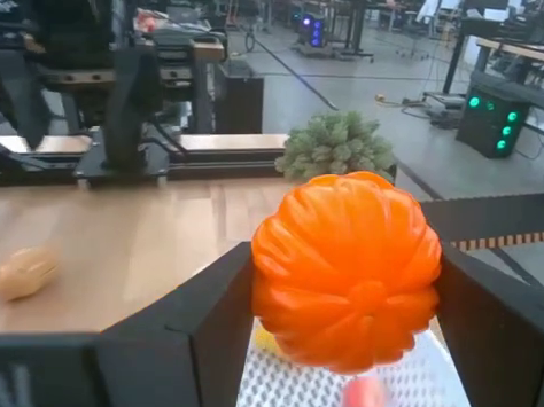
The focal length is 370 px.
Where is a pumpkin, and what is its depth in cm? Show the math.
Position in the image: (346, 248)
Endpoints: (345, 176), (349, 373)
Span in pixels = sqrt((349 - 345)**2 + (373 - 176)**2) = 197 px
Physical span ~ 5.2 cm
Distance from the camera = focal length * physical span / span in pixels = 370 * 5.2 / 197 = 9.8 cm
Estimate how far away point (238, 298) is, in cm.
8.1
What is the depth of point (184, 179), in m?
0.576
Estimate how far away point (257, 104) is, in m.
2.470
